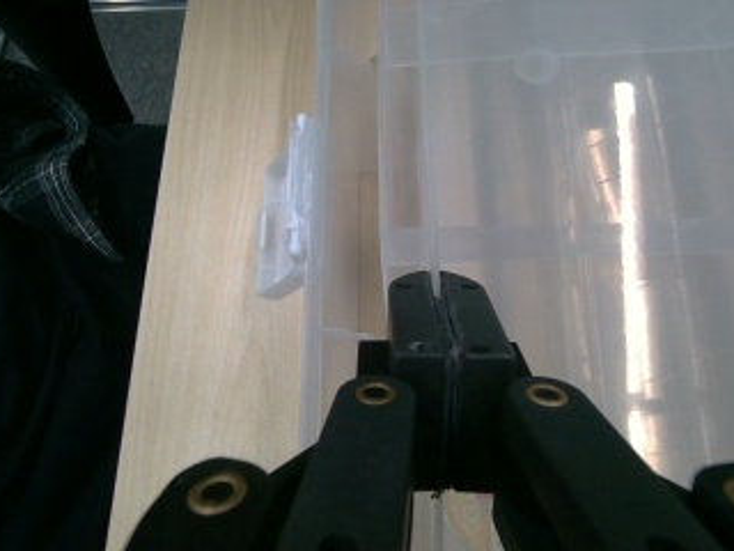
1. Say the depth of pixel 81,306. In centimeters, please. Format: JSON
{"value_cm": 35.3}
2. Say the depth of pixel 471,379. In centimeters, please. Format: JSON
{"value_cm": 7.8}
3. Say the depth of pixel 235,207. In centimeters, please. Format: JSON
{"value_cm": 31.2}
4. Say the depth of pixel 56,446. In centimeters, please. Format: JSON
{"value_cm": 33.7}
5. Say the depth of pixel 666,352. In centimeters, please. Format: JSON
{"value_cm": 24.8}
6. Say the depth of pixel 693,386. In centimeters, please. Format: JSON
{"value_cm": 24.2}
